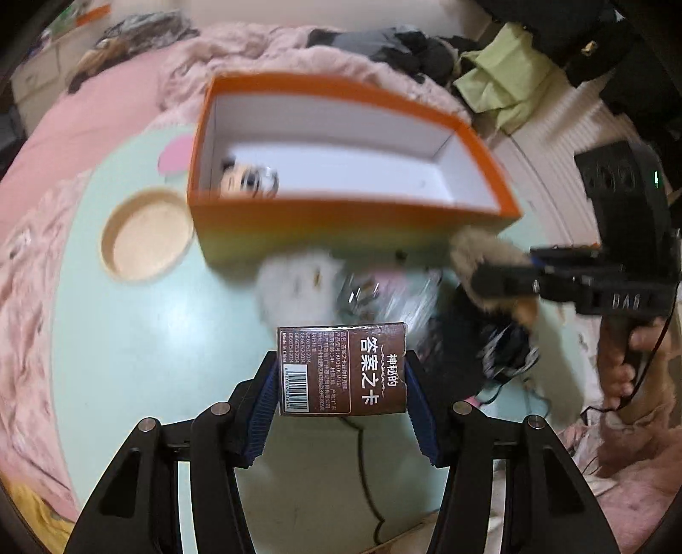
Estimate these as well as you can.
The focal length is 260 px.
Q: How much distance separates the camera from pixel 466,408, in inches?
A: approximately 3 inches
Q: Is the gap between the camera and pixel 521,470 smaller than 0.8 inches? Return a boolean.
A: false
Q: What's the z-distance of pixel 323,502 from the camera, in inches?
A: approximately 5 inches
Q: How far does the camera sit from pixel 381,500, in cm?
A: approximately 13 centimeters
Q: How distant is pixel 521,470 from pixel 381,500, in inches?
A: approximately 5 inches
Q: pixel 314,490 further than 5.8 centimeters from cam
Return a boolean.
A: true
